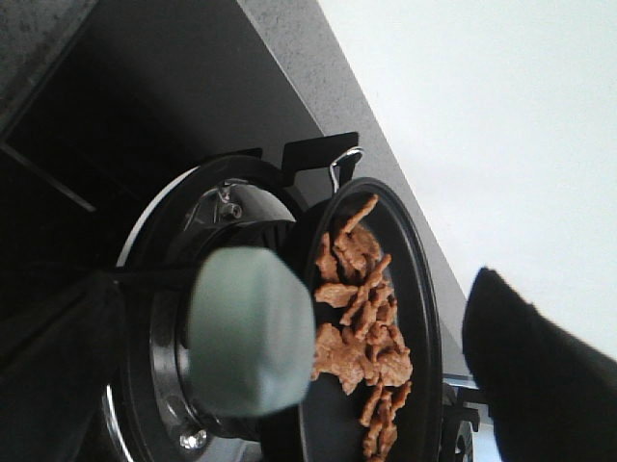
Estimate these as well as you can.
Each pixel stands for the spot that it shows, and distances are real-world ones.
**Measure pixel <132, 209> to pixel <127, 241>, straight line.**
About 1.7 cm, straight-line.

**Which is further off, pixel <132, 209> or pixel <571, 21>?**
pixel <571, 21>

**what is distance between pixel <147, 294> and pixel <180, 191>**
Roughly 5.0 cm.

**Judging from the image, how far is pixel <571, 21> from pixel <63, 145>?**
Looks like 35.0 cm.

